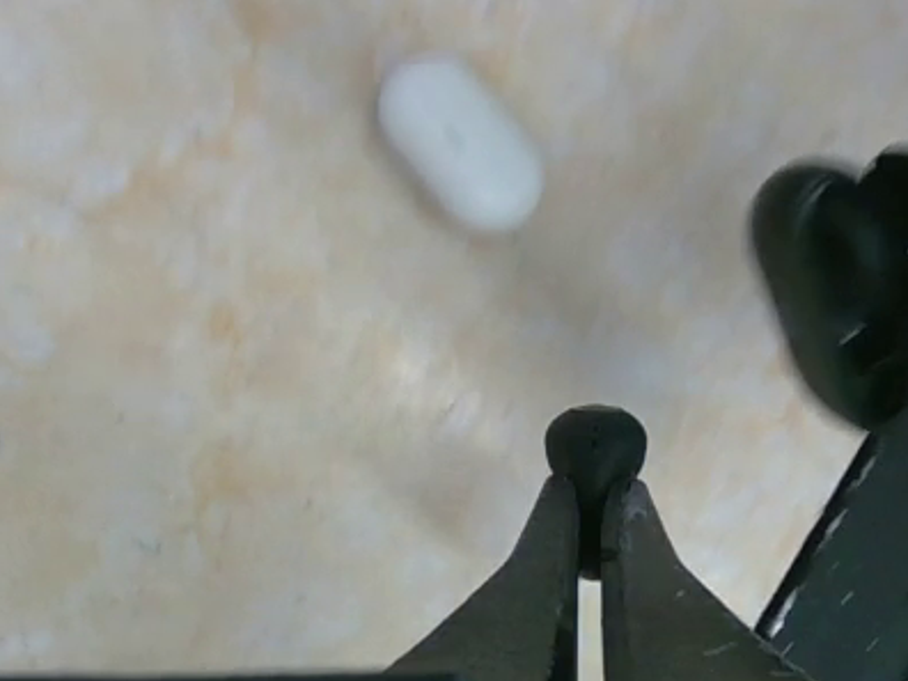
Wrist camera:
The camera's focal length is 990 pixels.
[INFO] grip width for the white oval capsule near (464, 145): 4 centimeters
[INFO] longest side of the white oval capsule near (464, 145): 7 centimeters
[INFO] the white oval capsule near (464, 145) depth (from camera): 34 centimeters
